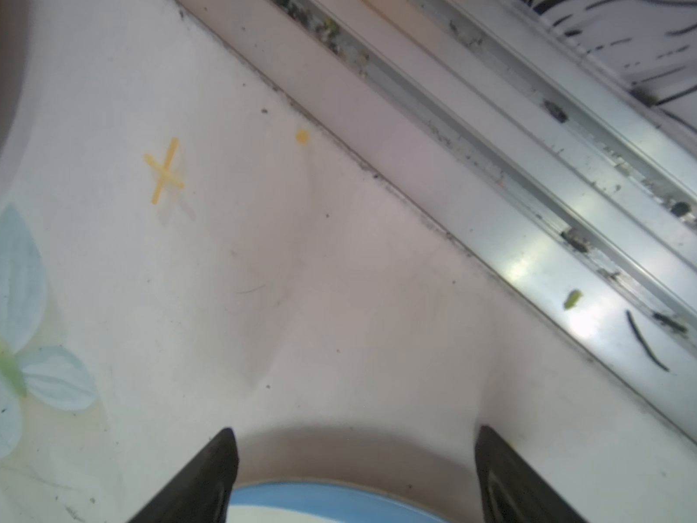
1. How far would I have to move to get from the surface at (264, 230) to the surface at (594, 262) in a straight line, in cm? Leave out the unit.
11.0
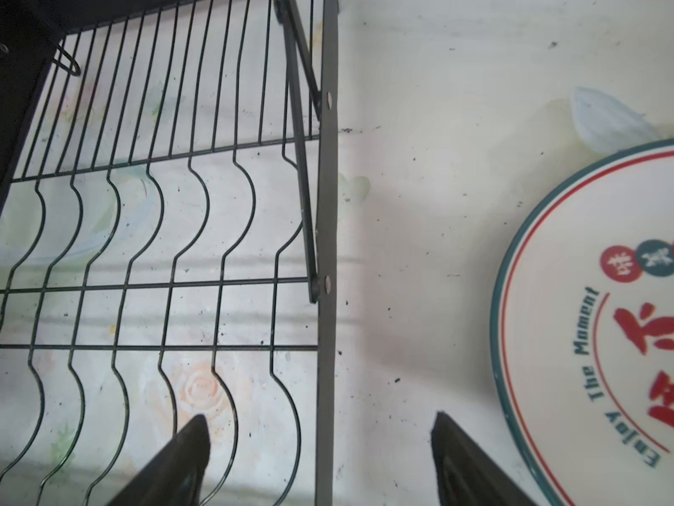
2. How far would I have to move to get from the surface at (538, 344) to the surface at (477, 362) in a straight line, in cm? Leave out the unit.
3.0
